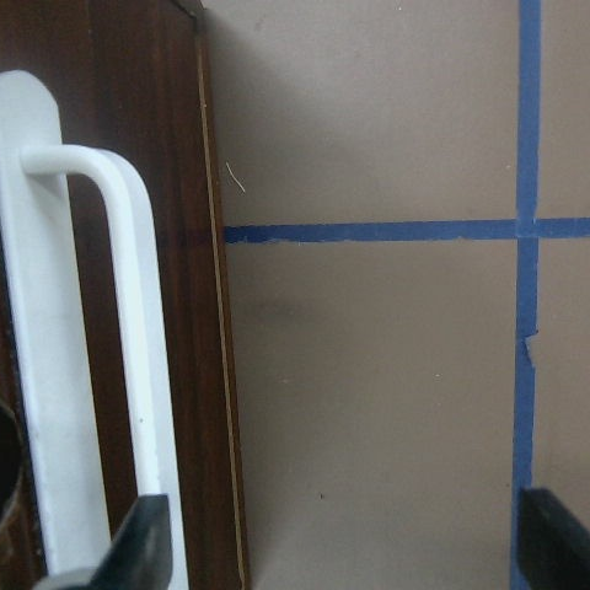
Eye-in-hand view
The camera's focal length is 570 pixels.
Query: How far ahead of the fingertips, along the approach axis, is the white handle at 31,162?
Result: 0.6 cm
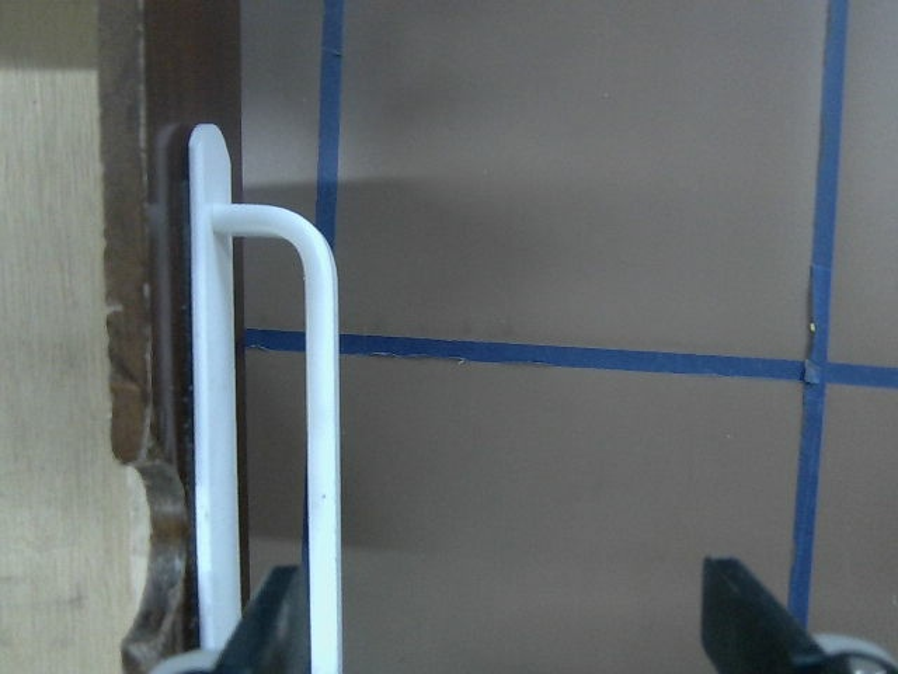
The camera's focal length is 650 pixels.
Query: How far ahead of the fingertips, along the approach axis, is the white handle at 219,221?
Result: 1.5 cm
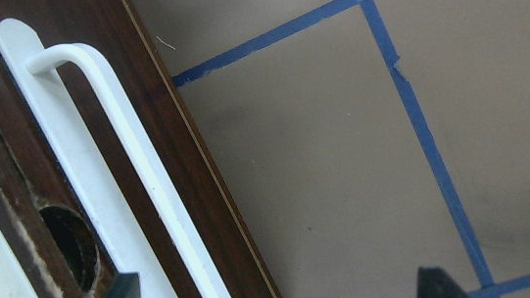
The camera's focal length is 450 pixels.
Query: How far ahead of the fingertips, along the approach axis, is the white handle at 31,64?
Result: 5.4 cm
